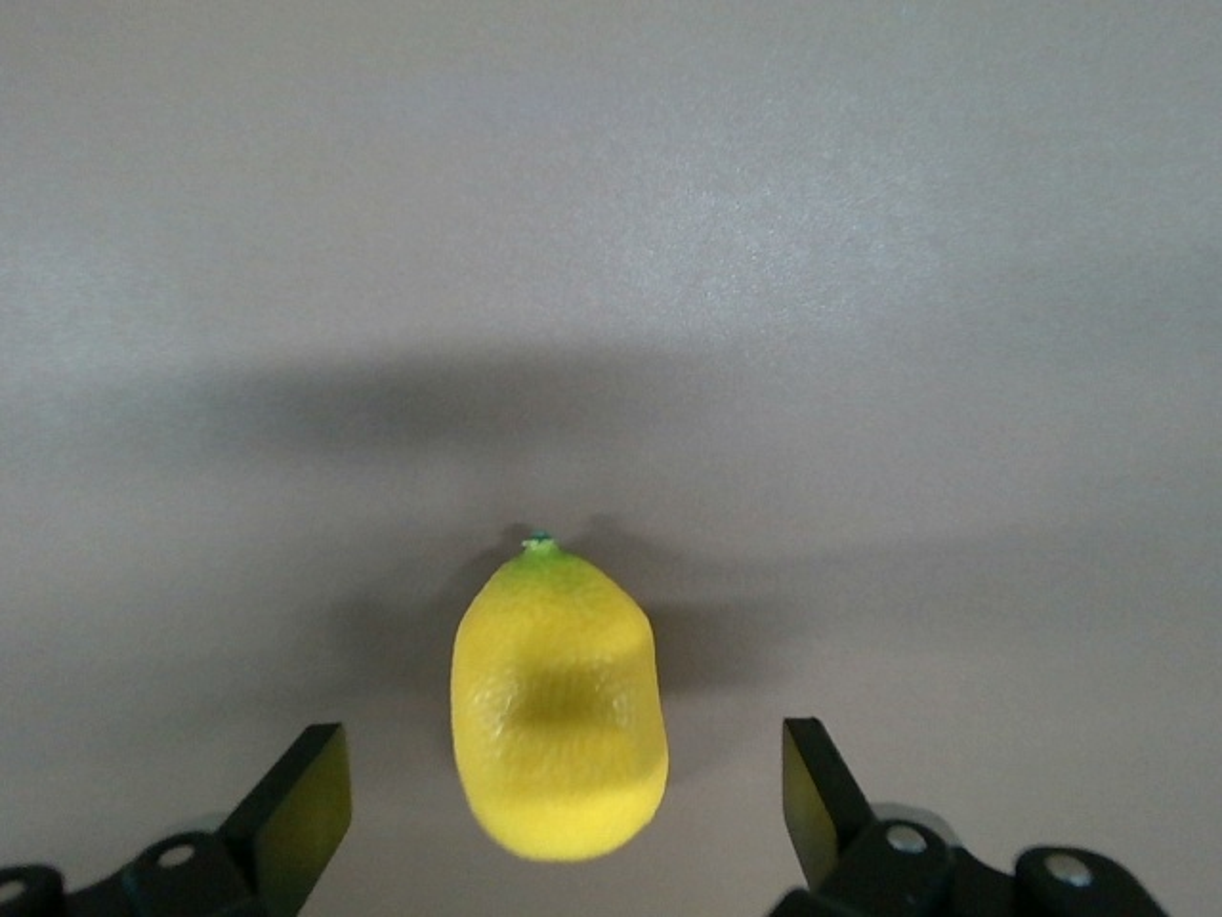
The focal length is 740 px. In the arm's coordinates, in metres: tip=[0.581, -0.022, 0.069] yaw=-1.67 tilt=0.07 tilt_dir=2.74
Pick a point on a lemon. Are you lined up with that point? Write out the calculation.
Lemon: at (560, 702)
Spot straight below the gripper: (573, 684)
Offset right in the image: about -0.004 m
Offset up in the image: about -0.004 m
Image right, in the arm's axes = (cos(yaw), sin(yaw)) = (cos(-1.67), sin(-1.67)) = (-0.099, -0.995)
Image up, in the arm's axes = (-sin(yaw), cos(yaw)) = (0.995, -0.099)
Move = offset right * image right + offset up * image up = -0.004 * (-0.099, -0.995) + (-0.004) * (0.995, -0.099) = (-0.004, 0.004) m
New position = tip + move = (0.581, -0.022) + (-0.004, 0.004) = (0.577, -0.018) m
Distance to move = sqrt((-0.004)^2 + 0.004^2) = 0.006 m
Lined up (within 0.02 m)? 0.006 < 0.02, so yes
